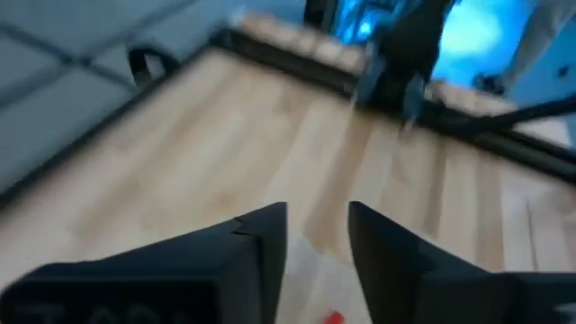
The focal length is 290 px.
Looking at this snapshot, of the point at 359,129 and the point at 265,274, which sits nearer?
the point at 265,274

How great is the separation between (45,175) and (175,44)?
1991 millimetres

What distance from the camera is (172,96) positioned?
0.493m

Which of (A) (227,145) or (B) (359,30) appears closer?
(A) (227,145)

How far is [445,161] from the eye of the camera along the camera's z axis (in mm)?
481

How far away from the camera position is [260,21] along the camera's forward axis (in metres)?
0.688

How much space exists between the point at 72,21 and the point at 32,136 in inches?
45.98

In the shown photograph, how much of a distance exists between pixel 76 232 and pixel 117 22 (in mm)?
2413

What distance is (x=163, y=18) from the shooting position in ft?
7.520

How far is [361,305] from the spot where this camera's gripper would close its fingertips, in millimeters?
262

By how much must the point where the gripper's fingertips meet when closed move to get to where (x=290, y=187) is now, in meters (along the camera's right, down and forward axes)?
(-0.011, 0.013, 0.300)

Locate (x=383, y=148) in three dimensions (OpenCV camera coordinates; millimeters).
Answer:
(153, -26, 481)

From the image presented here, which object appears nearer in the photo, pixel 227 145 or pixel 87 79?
pixel 227 145

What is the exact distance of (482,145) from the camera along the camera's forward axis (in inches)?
20.09

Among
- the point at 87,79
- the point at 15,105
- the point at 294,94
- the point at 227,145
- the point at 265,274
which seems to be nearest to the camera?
the point at 265,274

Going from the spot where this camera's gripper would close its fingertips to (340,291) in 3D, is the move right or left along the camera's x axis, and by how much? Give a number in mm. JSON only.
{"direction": "right", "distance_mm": 46}

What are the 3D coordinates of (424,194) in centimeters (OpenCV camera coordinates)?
(19.8, 4.4, 43.2)

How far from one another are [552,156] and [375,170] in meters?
0.330

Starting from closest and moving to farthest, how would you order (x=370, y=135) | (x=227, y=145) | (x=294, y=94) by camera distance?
(x=227, y=145)
(x=370, y=135)
(x=294, y=94)

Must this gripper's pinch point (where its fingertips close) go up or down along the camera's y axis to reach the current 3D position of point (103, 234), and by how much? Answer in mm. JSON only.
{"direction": "down", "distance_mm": 61}

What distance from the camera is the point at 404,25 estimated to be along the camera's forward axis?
43.9cm

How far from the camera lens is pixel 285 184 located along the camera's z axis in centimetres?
41.2

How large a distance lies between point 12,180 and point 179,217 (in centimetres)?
20.2

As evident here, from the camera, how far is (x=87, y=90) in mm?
1683

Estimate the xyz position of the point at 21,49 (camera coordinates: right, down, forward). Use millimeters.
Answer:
(-1718, -738, 1842)

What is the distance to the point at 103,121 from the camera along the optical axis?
0.426 metres

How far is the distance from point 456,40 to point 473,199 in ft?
9.263
